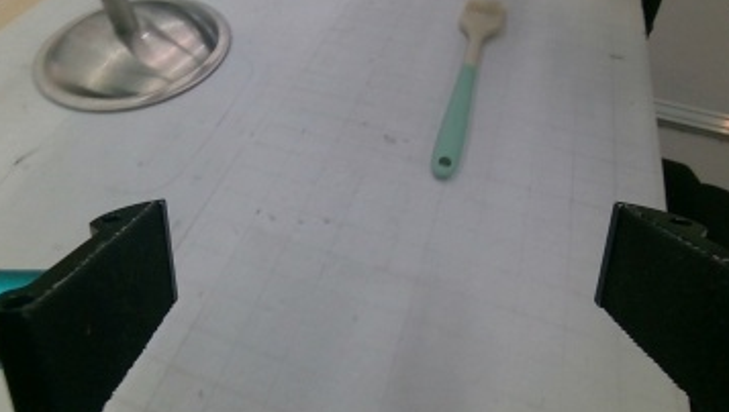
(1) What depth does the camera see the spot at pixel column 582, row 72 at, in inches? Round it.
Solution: 13 in.
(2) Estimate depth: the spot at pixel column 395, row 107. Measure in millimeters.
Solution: 302 mm.
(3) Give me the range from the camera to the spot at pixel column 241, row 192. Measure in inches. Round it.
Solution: 10 in.
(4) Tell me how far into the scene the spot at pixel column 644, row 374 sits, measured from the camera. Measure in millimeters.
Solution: 204 mm.
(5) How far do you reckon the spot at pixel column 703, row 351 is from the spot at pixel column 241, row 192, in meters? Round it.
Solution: 0.22 m.
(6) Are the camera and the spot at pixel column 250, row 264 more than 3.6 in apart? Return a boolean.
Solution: True
